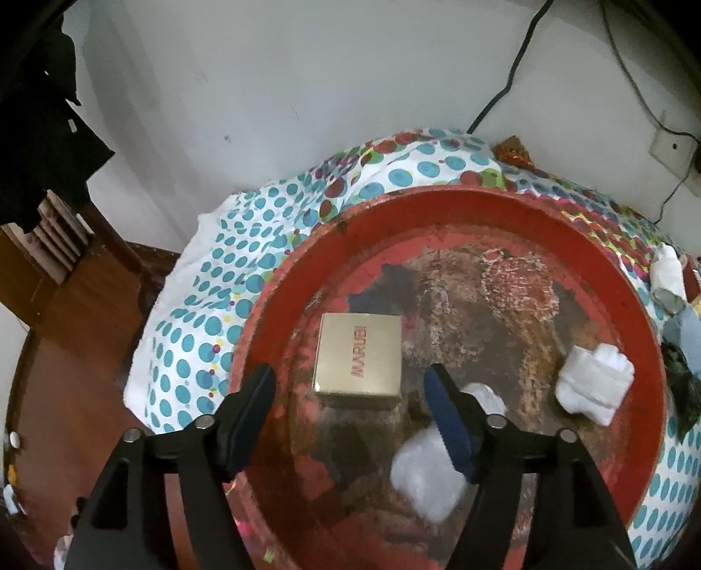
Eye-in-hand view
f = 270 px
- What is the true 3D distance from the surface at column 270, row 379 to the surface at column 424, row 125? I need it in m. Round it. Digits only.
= 0.38
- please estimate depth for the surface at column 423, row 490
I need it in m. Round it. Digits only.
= 0.10
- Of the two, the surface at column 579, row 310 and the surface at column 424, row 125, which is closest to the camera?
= surface at column 579, row 310
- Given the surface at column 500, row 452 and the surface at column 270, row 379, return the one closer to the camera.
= surface at column 500, row 452
